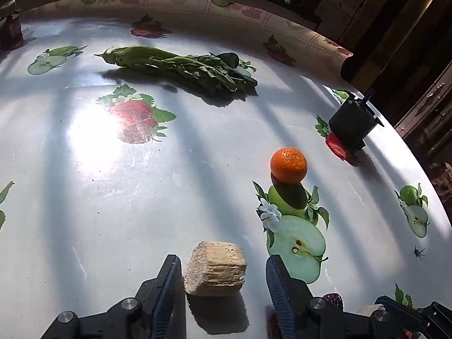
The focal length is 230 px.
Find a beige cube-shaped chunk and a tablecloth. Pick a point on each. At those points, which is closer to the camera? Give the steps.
Beige cube-shaped chunk: pixel (216, 273), depth: about 10.1 cm
Tablecloth: pixel (97, 182), depth: about 13.5 cm
Compare the depths: 10.1 < 13.5
Closer to the camera: beige cube-shaped chunk
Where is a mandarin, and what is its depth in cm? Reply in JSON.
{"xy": [288, 164], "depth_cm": 17.6}
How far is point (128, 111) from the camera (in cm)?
17.7
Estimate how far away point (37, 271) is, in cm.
9.3
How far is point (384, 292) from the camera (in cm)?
16.8
